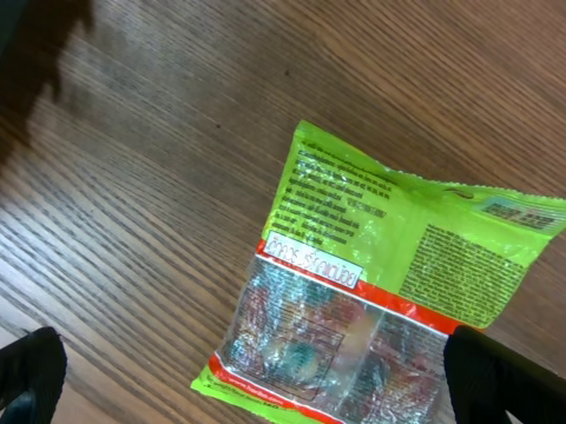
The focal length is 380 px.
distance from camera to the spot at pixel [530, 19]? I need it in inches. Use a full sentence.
The picture puts the spot at pixel [530, 19] at a depth of 7.9 inches.
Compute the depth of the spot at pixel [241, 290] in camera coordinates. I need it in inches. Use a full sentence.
The spot at pixel [241, 290] lies at roughly 8.7 inches from the camera.
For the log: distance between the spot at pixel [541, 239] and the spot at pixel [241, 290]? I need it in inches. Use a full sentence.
The estimated distance from the spot at pixel [241, 290] to the spot at pixel [541, 239] is 6.3 inches.
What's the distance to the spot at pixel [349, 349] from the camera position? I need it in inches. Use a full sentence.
The spot at pixel [349, 349] appears at a camera distance of 7.8 inches.
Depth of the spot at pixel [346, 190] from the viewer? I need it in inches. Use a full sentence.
The depth of the spot at pixel [346, 190] is 7.5 inches.
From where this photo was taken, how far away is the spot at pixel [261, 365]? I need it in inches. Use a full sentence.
The distance from the camera to the spot at pixel [261, 365] comes out to 7.9 inches.
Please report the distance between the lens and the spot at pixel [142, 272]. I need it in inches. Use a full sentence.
The picture puts the spot at pixel [142, 272] at a depth of 8.5 inches.
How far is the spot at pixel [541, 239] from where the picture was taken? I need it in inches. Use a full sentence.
Relative to the camera, the spot at pixel [541, 239] sits at a depth of 7.9 inches.
